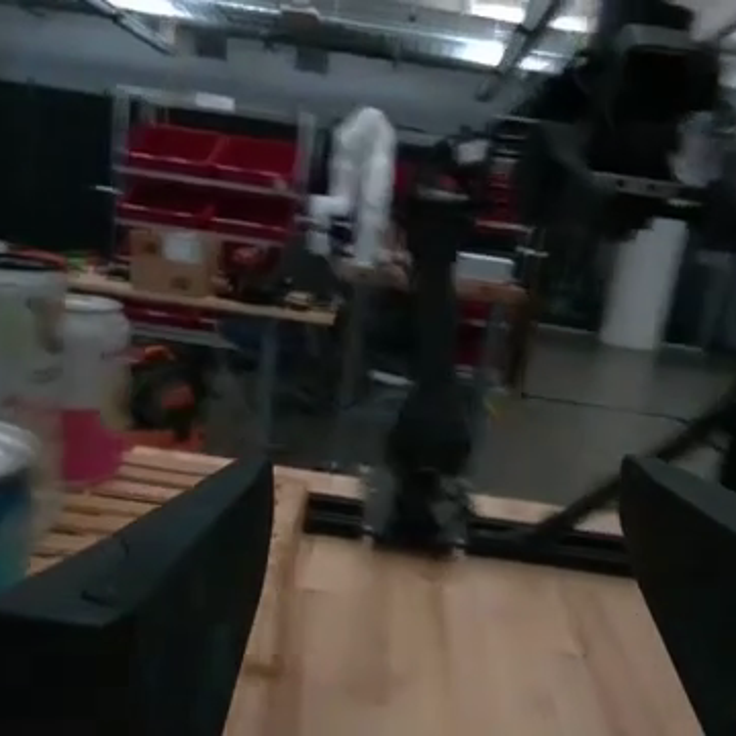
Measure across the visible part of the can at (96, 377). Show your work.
Actual size: about 12.2 cm
Edges: (96, 297), (96, 481)
Size in pixels = 481 - 297 = 184 px
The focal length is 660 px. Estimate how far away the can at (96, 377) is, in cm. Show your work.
Distance = focal length * actual size / size in pixels = 660 * 12.2 / 184 = 43.8 cm
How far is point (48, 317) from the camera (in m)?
0.34
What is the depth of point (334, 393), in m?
3.67
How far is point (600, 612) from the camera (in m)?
0.70
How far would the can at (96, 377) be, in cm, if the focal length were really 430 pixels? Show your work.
Distance = focal length * actual size / size in pixels = 430 * 12.2 / 184 = 28.5 cm
